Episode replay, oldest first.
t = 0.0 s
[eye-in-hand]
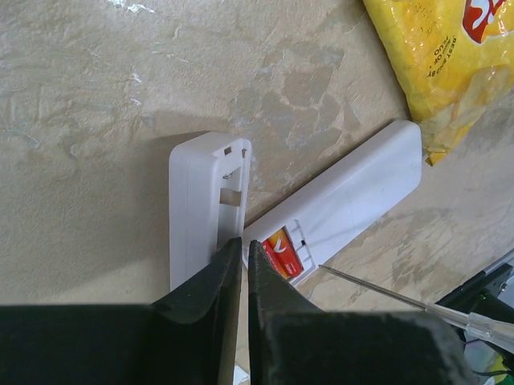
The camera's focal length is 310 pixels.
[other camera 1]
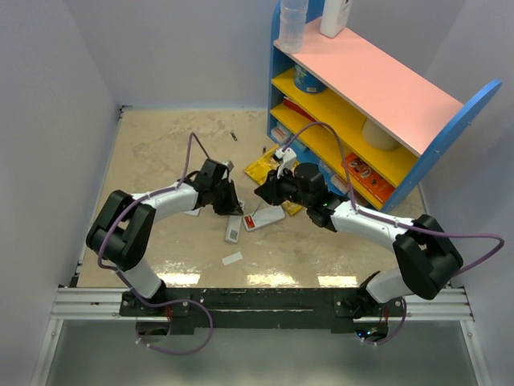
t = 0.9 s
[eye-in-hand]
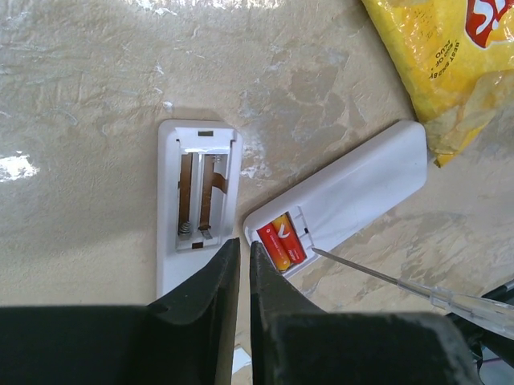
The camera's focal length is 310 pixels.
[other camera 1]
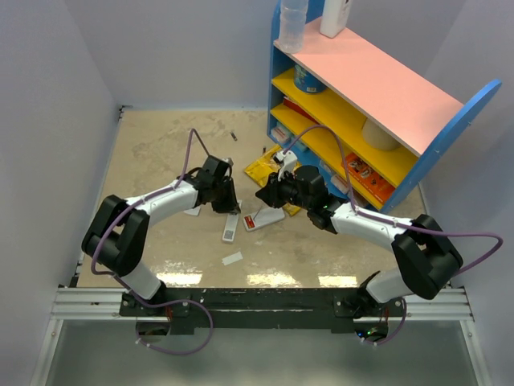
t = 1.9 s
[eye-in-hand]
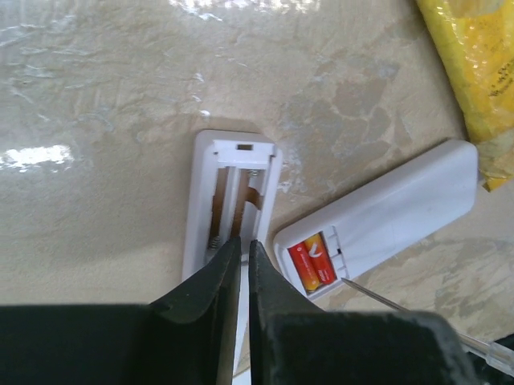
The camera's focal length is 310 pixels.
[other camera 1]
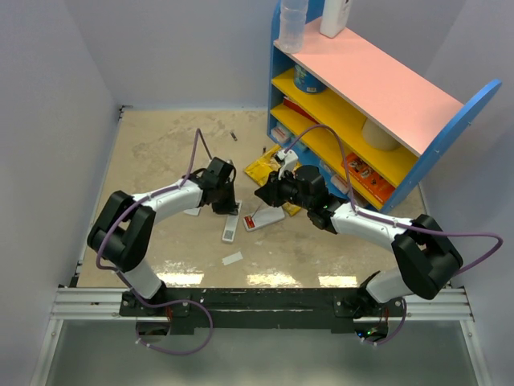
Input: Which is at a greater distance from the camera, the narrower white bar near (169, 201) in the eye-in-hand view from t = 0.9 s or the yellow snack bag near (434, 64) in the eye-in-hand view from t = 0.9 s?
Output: yellow snack bag
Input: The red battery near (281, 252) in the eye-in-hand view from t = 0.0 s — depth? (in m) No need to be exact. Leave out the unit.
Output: 0.17
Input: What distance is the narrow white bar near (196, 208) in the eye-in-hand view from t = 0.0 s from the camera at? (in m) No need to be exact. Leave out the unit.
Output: 0.12
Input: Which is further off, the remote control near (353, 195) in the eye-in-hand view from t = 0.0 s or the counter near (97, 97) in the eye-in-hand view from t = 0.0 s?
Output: remote control
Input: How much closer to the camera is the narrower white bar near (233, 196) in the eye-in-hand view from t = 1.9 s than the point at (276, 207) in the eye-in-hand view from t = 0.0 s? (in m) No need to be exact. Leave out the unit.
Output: 0.03
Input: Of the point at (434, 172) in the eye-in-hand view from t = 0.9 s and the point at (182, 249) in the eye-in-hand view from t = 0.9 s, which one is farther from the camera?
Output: point at (434, 172) in the eye-in-hand view from t = 0.9 s
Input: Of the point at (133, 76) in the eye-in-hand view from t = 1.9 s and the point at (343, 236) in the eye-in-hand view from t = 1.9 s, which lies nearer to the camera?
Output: point at (133, 76) in the eye-in-hand view from t = 1.9 s
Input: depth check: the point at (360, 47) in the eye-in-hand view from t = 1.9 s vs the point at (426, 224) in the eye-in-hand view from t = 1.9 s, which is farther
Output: point at (426, 224) in the eye-in-hand view from t = 1.9 s
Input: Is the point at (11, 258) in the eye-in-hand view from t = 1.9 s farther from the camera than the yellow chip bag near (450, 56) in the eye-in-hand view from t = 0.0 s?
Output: No
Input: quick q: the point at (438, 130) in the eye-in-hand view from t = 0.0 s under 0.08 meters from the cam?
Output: No
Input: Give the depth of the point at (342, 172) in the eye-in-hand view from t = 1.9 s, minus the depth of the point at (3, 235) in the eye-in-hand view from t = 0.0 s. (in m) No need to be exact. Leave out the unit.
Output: 0.06
